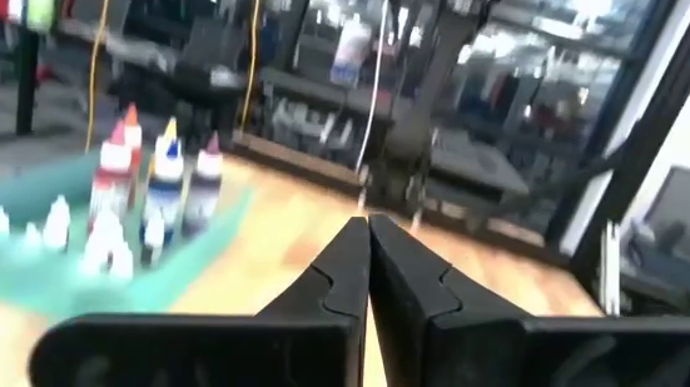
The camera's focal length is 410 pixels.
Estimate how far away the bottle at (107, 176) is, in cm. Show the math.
Physical span ≈ 3.7 cm
Edge pixels: (94, 175), (130, 180)
Span in pixels = sqrt((130 - 94)^2 + (180 - 175)^2) = 36 px
Distance = focal length * physical span / span in pixels = 410 * 3.7 / 36 = 42.1 cm
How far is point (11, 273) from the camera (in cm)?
30.4
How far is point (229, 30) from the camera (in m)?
3.16
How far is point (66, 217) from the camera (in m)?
0.38
